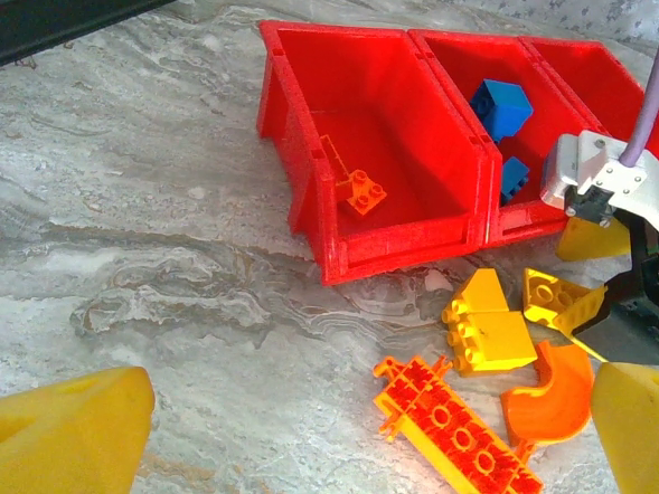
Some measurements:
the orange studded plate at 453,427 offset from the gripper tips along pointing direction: 0.107 m
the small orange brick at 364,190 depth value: 0.330 m
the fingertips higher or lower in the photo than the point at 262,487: Higher
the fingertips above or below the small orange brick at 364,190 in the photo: Below
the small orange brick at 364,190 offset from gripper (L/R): Left by 0.004 m
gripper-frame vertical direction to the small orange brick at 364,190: Down
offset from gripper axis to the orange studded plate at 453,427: Right by 0.049 m, down by 0.139 m
